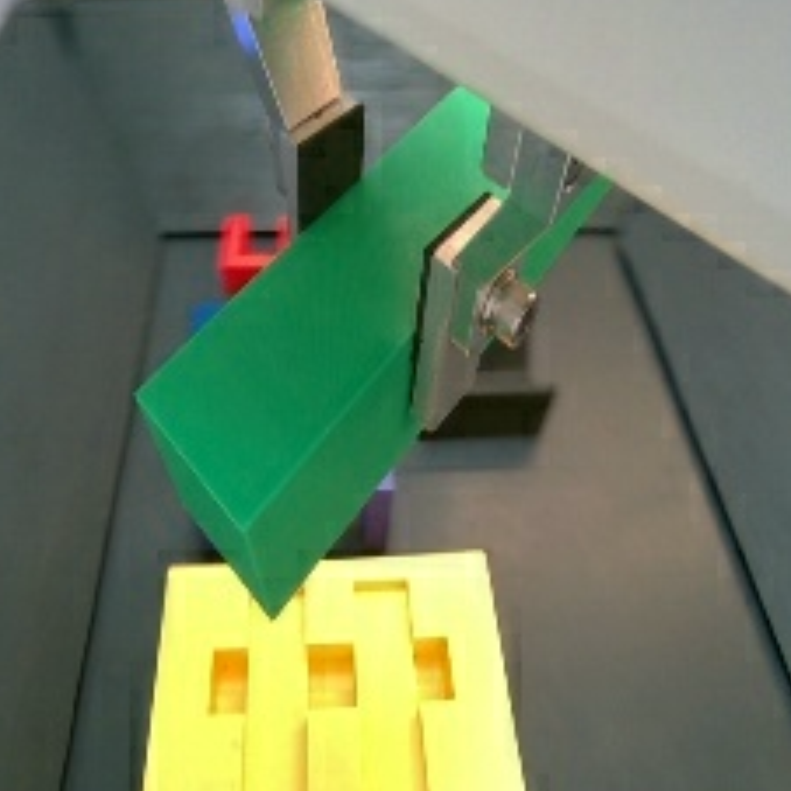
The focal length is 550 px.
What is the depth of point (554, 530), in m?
0.47
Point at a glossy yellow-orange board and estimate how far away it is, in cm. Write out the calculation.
Pixel: (362, 733)
Opposite edges: (152, 719), (509, 719)
Size in pixels = 509 - 152 = 357 px
Physical size ≈ 22.6 cm
Distance = focal length · physical size / size in pixels = 550 · 22.6 / 357 = 34.8 cm
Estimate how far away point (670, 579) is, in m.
0.45
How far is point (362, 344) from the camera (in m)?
0.13
